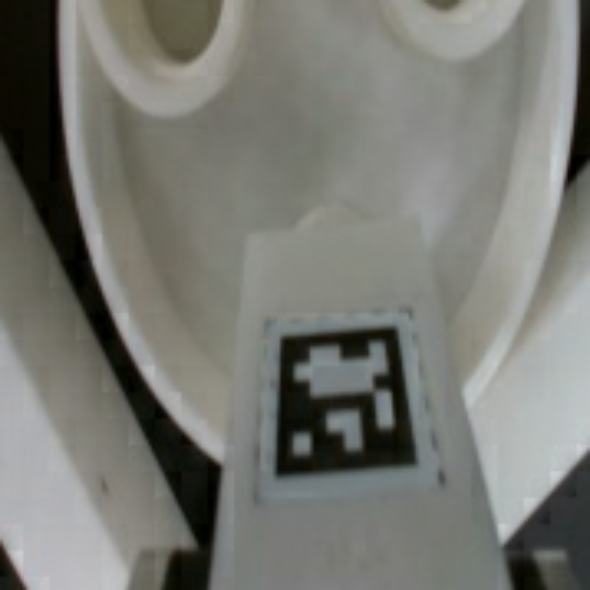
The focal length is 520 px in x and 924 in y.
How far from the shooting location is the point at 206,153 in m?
0.11

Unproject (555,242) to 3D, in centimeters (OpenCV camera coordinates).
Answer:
(6.0, -0.7, 11.9)

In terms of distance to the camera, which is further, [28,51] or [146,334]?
[28,51]

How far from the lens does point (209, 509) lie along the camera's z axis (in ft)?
0.48

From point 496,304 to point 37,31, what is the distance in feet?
0.38

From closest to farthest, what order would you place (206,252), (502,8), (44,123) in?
1. (502,8)
2. (206,252)
3. (44,123)

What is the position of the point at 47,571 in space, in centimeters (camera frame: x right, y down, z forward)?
(-5.5, 3.5, 12.0)

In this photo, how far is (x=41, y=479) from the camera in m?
0.12

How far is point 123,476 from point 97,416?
10 mm

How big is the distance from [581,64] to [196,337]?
0.336ft

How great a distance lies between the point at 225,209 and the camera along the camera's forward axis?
11.4cm

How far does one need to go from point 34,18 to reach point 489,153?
0.360ft

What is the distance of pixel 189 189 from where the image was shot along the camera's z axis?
11.3 cm

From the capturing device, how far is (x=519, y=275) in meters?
0.10

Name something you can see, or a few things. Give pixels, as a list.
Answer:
- tagged leg (341, 308)

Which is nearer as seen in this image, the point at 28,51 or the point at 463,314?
the point at 463,314

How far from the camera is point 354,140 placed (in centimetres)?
11.2

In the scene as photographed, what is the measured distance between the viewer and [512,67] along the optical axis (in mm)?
101
